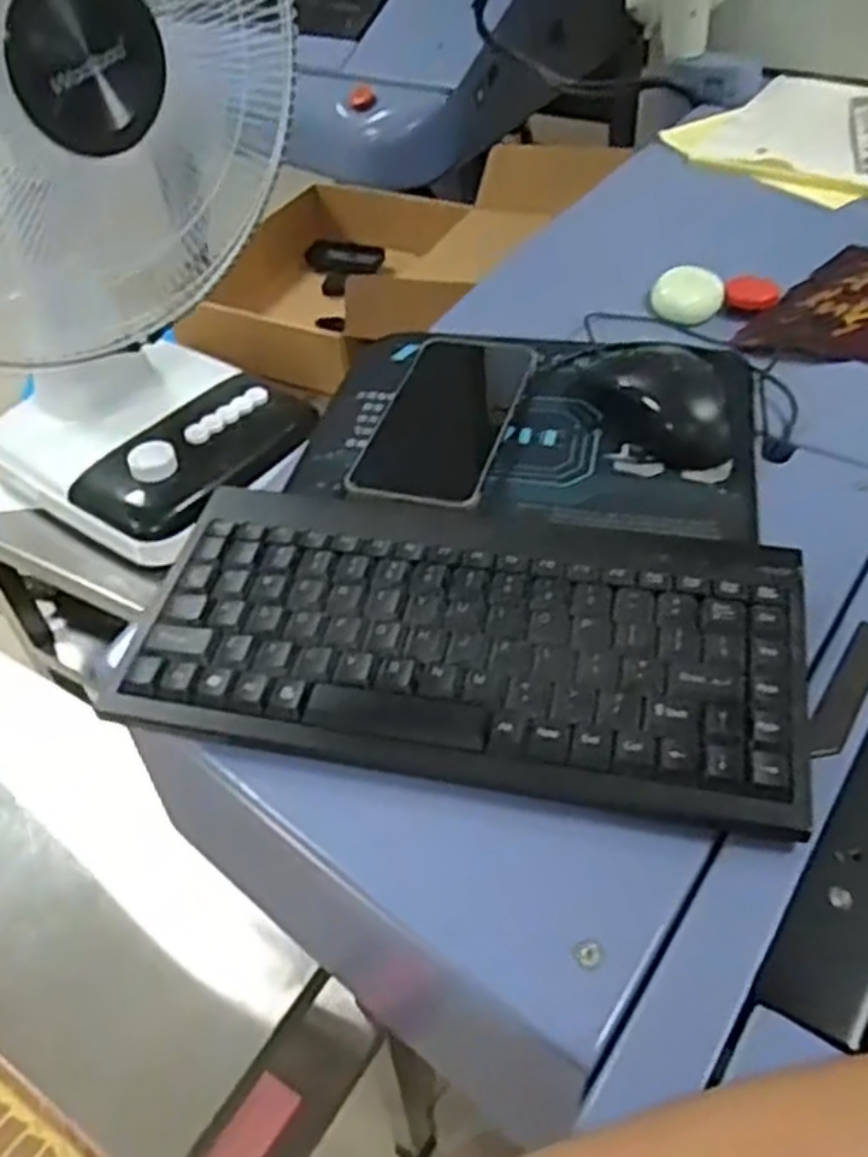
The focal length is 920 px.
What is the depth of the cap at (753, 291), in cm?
69.4
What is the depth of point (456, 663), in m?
0.410
